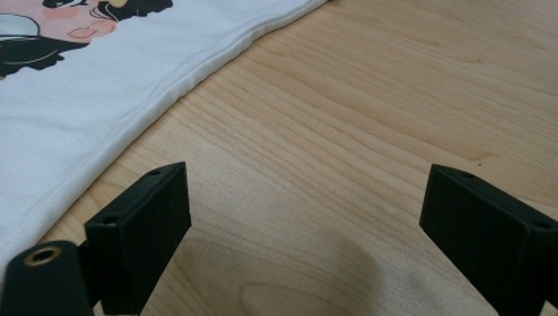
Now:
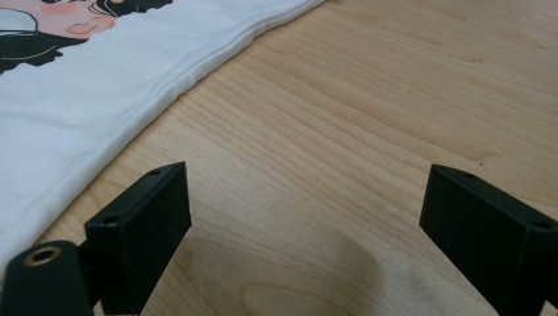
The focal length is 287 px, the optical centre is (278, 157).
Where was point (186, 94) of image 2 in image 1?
[185, 96]
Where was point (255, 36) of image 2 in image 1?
[255, 38]
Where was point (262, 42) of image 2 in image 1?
[261, 45]
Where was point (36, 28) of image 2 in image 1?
[38, 32]
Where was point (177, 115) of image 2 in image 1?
[176, 117]
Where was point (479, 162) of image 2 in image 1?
[478, 162]
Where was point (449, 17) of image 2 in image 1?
[448, 19]
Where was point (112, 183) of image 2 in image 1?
[112, 185]
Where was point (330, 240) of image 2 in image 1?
[329, 240]
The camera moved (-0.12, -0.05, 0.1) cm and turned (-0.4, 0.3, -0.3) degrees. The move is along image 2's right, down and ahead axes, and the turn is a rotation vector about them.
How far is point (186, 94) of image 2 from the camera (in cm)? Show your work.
Match in image 1: (185, 96)
Lens distortion: small
Corrected for the turn = (185, 96) rotated by (0.4, -0.3, 0.3) degrees = (184, 93)
Disparity in x = 184 - 186 = -2 px, too small to triangulate
Depth by eye ≈ 15.1 cm
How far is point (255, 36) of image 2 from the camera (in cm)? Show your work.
Match in image 1: (255, 38)
Lens distortion: small
Corrected for the turn = (255, 38) rotated by (0.4, -0.3, 0.3) degrees = (254, 35)
Disparity in x = 254 - 255 = -1 px, too small to triangulate
Depth by eye ≈ 18.8 cm
